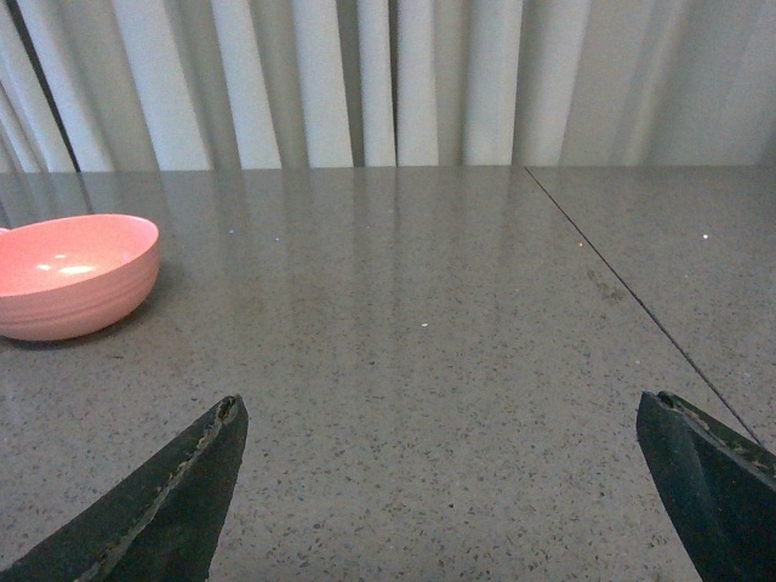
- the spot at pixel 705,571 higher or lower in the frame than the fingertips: Lower
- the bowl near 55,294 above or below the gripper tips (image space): Above
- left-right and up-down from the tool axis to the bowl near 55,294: Left 205 millimetres; down 70 millimetres
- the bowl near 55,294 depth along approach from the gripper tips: 168 millimetres
